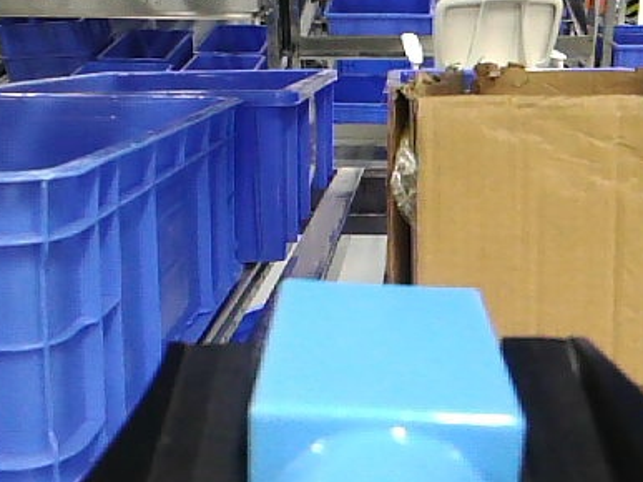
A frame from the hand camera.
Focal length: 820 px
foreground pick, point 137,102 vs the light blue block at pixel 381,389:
the light blue block at pixel 381,389
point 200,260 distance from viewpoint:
643 mm
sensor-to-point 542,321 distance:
450 mm
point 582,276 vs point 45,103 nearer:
point 582,276
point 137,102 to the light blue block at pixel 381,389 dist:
693 mm
